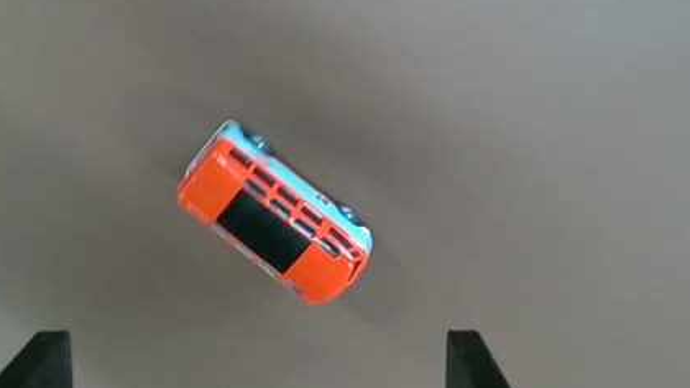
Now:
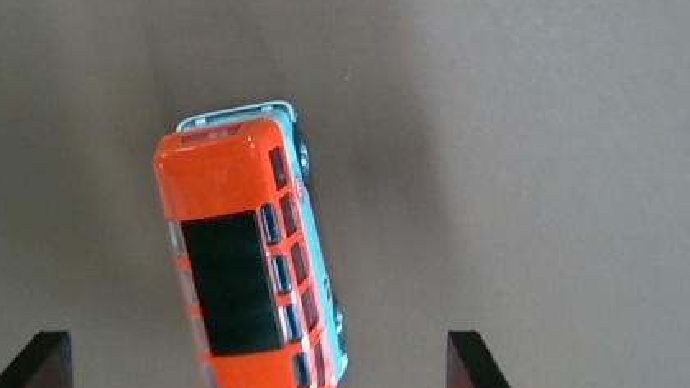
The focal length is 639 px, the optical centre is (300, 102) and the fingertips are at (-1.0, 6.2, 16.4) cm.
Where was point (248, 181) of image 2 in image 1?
[229, 174]
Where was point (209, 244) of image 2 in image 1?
[235, 217]
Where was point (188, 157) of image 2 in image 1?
[194, 184]
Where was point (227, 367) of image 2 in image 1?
[294, 273]
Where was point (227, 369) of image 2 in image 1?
[294, 274]
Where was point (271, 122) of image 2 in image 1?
[220, 138]
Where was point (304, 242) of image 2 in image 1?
[285, 184]
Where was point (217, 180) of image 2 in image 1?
[215, 185]
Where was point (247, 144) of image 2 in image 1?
[216, 157]
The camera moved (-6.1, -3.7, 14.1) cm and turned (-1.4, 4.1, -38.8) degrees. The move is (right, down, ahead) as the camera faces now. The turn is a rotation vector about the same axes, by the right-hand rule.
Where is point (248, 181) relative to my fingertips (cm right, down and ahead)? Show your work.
Match in image 1: (229, 174)
Lens distortion: small
With the camera's turn undone = (229, 174) rotated by (1.4, -4.1, 38.8) degrees = (161, 84)
Disparity in y = 84 - 181 = -97 px
Pixels from centre = 84 - 102 = -18 px
Depth = (focal length × move down - pixels from centre × move ahead) / disparity = (639 × (-3.7) - (-18) × 14.1) / (-97) = (-2364.3 - (-253.8)) / (-97) = -2110.5 / (-97) = 21.8 cm
Right of the camera = (x - centre x) × depth / focal length = (248 - 300) × 21.8 / 639 = -1.8 cm
Down from the camera = (y - centre y) × depth / focal length = (181 - 102) × 21.8 / 639 = 2.7 cm
From the fingertips = (right, down, depth) - fingertips = (-1.8, 2.7, 21.8) - (-1.0, 6.2, 16.4) = (-0.8, -3.5, 5.4) cm
Between the fingers? no
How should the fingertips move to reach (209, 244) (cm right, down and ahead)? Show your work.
Match in image 1: (235, 217)
Lens distortion: small
With the camera's turn undone = (235, 217) rotated by (1.4, -4.1, 38.8) degrees = (139, 122)
Disparity in y = 122 - 244 = -122 px
Pixels from centre = 122 - 102 = 20 px
Depth = (focal length × move down - pixels from centre × move ahead) / disparity = (639 × (-3.7) - 20 × 14.1) / (-122) = (-2364.3 - 282) / (-122) = -2646.3 / (-122) = 21.7 cm
Right of the camera = (x - centre x) × depth / focal length = (209 - 300) × 21.7 / 639 = -3.1 cm
Down from the camera = (y - centre y) × depth / focal length = (244 - 102) × 21.7 / 639 = 4.8 cm
From the fingertips = (right, down, depth) - fingertips = (-3.1, 4.8, 21.7) - (-1.0, 6.2, 16.4) = (-2.1, -1.4, 5.3) cm
Between the fingers? no
